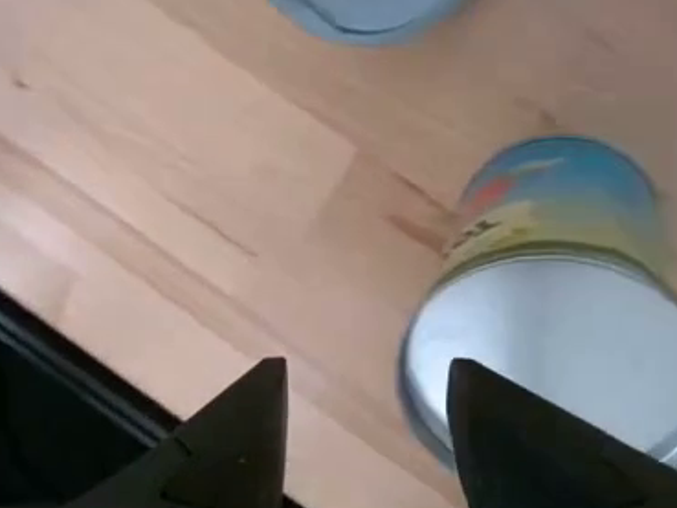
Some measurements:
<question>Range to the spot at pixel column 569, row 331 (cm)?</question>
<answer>Approx. 12.1cm</answer>
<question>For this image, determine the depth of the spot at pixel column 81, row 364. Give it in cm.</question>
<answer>Approx. 32.5cm</answer>
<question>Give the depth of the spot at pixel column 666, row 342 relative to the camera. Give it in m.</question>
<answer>Approx. 0.115m</answer>
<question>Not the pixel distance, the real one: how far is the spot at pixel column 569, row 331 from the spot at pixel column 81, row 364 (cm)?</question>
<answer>Approx. 28.2cm</answer>
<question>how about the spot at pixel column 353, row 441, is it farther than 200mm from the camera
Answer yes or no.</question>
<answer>Yes</answer>
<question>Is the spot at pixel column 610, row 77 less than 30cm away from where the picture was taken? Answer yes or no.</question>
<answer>Yes</answer>
